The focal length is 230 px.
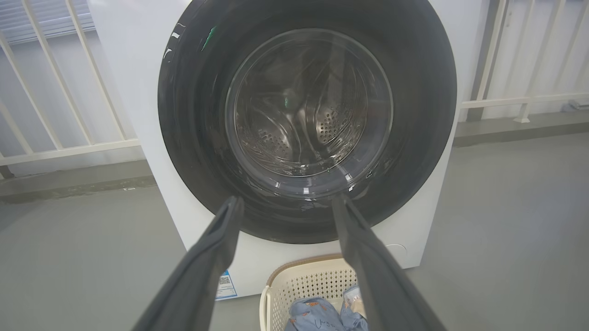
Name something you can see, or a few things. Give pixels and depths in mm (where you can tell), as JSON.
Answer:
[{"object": "glass bowl", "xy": [308, 105]}, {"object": "railing", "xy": [66, 95], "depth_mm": 968}]

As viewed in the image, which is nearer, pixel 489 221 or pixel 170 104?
pixel 170 104

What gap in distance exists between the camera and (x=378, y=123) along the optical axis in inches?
16.93

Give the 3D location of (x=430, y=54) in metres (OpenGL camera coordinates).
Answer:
(0.203, 0.156, -0.331)

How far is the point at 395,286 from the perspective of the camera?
0.210ft

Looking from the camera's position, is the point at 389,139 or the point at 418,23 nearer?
the point at 418,23

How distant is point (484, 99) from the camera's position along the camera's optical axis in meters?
1.359

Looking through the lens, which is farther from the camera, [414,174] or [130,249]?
[130,249]

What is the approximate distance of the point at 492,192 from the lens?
2.956 feet

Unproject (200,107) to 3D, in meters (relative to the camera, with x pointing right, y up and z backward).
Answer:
(-0.145, 0.082, -0.357)

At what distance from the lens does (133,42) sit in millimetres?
320

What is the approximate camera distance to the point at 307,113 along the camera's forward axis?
17.49 inches

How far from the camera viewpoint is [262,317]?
40.4cm

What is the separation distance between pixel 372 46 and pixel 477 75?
1.395 meters

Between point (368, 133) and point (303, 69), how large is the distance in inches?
7.05

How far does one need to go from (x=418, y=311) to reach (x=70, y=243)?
46.78 inches

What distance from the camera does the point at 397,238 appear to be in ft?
1.808

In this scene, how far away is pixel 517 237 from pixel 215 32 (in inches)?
39.08
